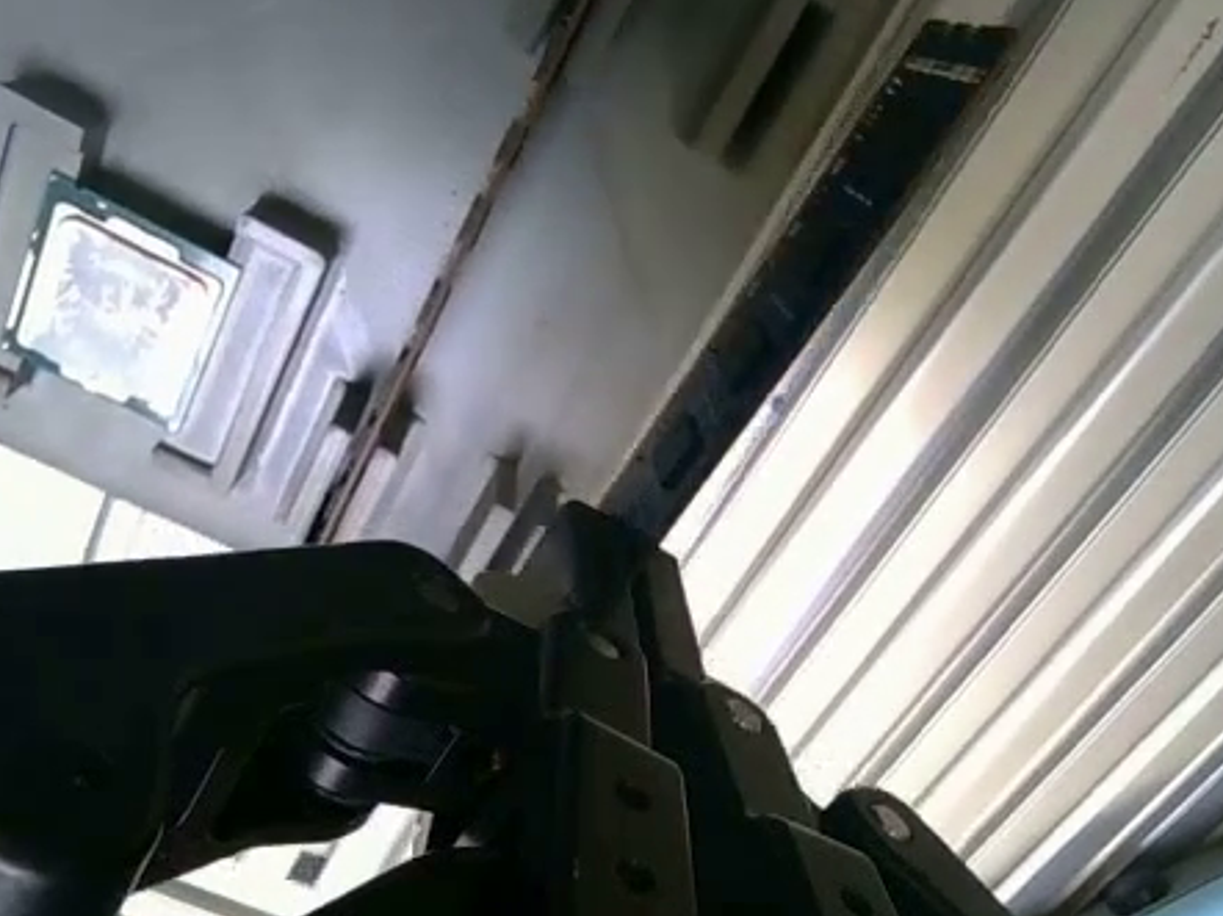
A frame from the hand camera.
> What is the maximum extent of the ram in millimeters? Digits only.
76
